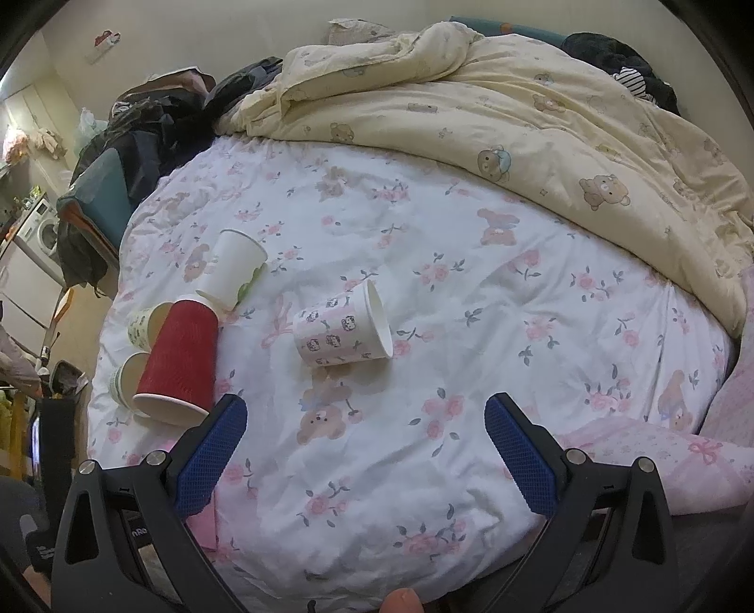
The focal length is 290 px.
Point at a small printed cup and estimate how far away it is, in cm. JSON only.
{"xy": [347, 328], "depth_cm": 22.2}
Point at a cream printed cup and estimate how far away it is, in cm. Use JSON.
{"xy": [145, 324], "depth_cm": 25.9}
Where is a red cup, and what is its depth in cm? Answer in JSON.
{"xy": [176, 386], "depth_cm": 21.0}
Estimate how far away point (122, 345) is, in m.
0.308
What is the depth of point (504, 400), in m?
0.099
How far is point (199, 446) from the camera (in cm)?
7.3
